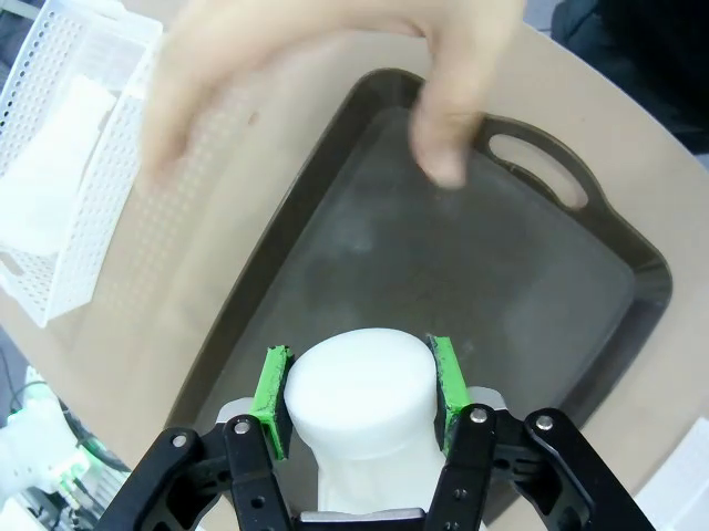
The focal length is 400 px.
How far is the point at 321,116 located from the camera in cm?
29.6

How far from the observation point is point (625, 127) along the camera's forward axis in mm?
255

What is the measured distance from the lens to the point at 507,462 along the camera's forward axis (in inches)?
4.00

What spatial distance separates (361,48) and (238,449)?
0.296 meters

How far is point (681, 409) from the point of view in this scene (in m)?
0.271

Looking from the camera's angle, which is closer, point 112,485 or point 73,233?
point 73,233

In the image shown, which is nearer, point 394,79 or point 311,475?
point 394,79

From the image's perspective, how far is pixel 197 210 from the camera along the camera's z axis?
324 millimetres

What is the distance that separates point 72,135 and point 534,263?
0.409 meters

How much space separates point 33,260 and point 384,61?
0.411 meters

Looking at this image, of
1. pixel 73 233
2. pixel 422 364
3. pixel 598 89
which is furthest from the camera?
pixel 73 233

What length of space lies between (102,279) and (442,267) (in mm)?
329

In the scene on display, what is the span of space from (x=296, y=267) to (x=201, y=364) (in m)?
0.117

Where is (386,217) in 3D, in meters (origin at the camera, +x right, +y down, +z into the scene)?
(0.023, -0.043, 0.296)

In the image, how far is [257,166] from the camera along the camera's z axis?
0.310m

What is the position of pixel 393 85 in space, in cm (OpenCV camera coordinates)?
(2.7, -13.4, 26.1)

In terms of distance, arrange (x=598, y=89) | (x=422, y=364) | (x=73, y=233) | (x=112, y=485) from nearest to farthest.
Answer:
1. (x=422, y=364)
2. (x=598, y=89)
3. (x=73, y=233)
4. (x=112, y=485)

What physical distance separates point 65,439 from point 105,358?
1.188ft

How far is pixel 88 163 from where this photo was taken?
0.310 m

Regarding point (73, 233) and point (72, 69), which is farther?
point (72, 69)

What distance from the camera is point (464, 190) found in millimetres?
283

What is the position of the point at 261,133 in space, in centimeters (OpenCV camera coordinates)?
(-7.5, -11.5, 30.6)

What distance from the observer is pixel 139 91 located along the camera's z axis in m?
0.257
